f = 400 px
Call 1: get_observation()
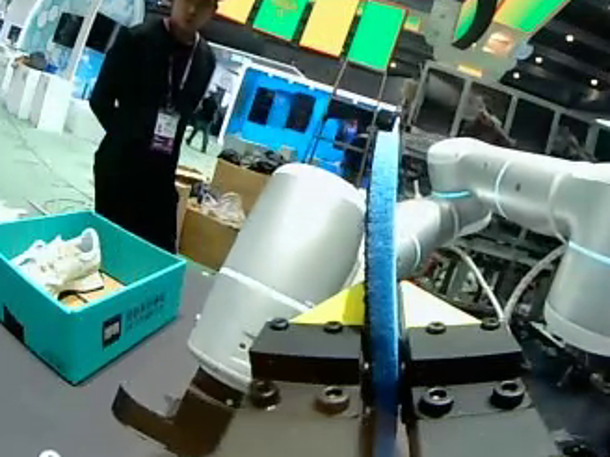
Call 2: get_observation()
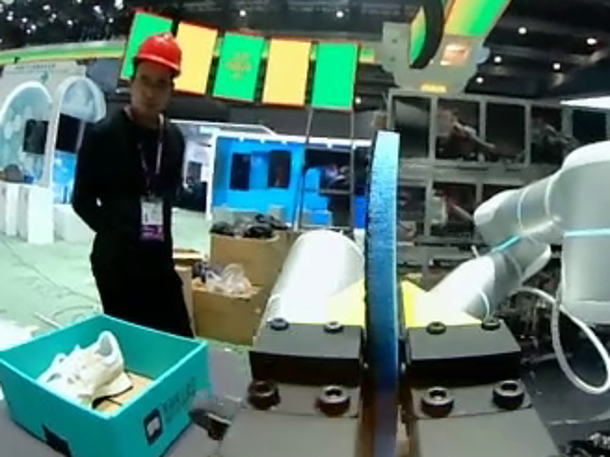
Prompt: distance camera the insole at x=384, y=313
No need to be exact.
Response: ~0.1 metres

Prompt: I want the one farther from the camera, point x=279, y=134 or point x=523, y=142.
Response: point x=279, y=134

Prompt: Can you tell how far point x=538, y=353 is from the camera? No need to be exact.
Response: ~2.4 metres

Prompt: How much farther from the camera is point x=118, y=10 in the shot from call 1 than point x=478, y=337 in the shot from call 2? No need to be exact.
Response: 4.6 metres

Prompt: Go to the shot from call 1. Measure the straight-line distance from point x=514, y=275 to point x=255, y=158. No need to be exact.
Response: ~2.4 metres

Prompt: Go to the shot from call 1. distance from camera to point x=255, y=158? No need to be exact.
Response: ~3.5 metres

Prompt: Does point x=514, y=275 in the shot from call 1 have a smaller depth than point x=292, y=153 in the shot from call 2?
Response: yes

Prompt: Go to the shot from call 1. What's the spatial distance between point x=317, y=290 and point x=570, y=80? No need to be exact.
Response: ~8.3 metres

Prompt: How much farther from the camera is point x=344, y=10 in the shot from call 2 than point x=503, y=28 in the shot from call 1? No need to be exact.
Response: 1.0 metres

